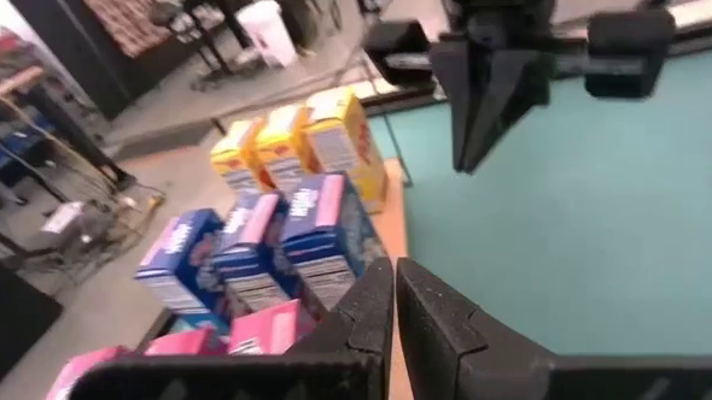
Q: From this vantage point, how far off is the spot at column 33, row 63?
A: 4.235 m
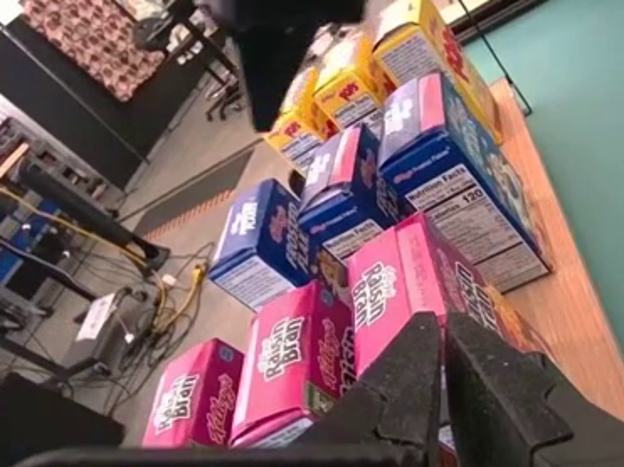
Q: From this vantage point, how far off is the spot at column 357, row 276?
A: 0.228 m
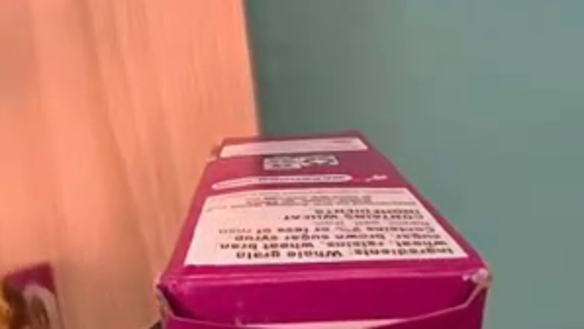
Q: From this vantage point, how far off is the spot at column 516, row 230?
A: 0.286 m
